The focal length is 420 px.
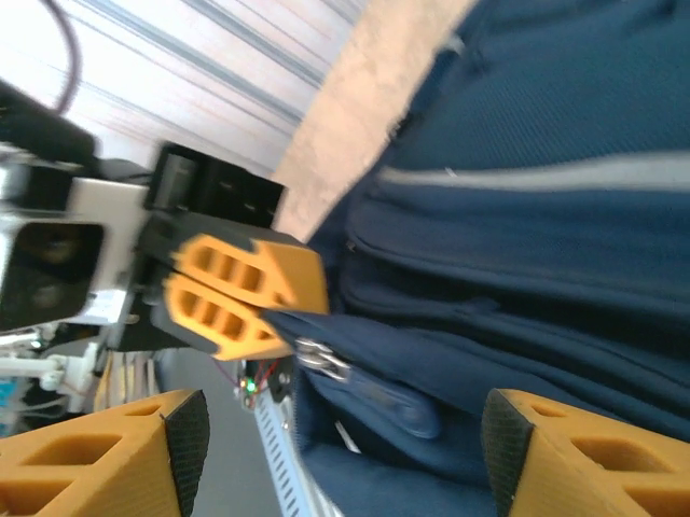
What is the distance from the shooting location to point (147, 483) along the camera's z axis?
6.8cm

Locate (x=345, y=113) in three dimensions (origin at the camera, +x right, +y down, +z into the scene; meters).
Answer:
(-0.002, -0.200, 0.585)

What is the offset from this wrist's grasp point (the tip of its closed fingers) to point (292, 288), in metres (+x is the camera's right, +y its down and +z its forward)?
(-0.022, -0.024, 0.072)

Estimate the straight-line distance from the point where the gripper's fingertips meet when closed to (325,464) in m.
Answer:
0.05

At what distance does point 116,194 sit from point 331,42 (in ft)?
2.02

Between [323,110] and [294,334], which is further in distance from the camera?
[323,110]

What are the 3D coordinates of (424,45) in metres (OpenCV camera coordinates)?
(0.089, -0.245, 0.484)

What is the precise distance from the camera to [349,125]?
564 millimetres

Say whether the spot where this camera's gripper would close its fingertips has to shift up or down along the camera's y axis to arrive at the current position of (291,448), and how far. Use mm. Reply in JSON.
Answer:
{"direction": "down", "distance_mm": 170}

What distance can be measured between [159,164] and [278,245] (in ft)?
0.23

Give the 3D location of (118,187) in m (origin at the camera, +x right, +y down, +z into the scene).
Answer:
(-0.100, -0.030, 0.182)

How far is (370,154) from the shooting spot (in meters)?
0.51

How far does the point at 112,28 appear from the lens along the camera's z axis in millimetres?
580

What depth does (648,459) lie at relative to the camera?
65mm

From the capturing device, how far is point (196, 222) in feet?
0.58

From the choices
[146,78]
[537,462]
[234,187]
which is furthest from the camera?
[146,78]

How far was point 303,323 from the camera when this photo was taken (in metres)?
0.15

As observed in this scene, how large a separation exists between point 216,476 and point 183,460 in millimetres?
565

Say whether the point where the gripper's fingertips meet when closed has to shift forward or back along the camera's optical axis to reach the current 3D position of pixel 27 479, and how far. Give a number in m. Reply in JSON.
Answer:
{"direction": "back", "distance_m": 0.035}

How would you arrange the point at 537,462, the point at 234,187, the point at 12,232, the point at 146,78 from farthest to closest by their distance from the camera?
the point at 146,78
the point at 234,187
the point at 12,232
the point at 537,462

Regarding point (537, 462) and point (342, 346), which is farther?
point (342, 346)

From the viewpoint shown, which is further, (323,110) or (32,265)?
(323,110)

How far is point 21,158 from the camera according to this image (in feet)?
0.48

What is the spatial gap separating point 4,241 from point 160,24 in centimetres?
59.0

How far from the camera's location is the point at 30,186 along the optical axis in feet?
0.47

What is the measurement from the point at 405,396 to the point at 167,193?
0.14 metres

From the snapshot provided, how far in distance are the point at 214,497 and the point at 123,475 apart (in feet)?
1.92
